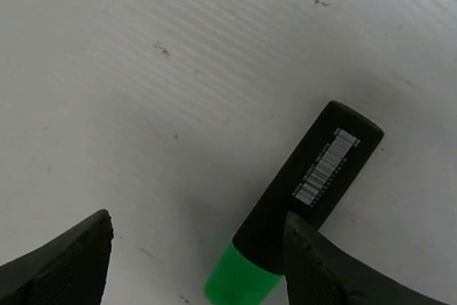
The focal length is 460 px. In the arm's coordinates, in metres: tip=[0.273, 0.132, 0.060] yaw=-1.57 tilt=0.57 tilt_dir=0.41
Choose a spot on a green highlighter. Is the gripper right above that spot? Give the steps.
Green highlighter: at (340, 141)
Spot straight below the gripper: (230, 168)
Offset right in the picture: about 0.044 m
Offset up in the picture: about 0.019 m
Picture right, in the arm's axes = (cos(yaw), sin(yaw)) = (cos(-1.57), sin(-1.57)) = (0.001, -1.000)
Picture up, in the arm's axes = (-sin(yaw), cos(yaw)) = (1.000, 0.001)
Move = offset right * picture right + offset up * picture up = 0.044 * (0.001, -1.000) + 0.019 * (1.000, 0.001) = (0.019, -0.044) m
Goal = tip + move = (0.273, 0.132) + (0.019, -0.044) = (0.292, 0.088) m
Length of the move = sqrt(0.019^2 + (-0.044)^2) = 0.048 m
Lined up (within 0.02 m)? 0.048 >= 0.02, so no
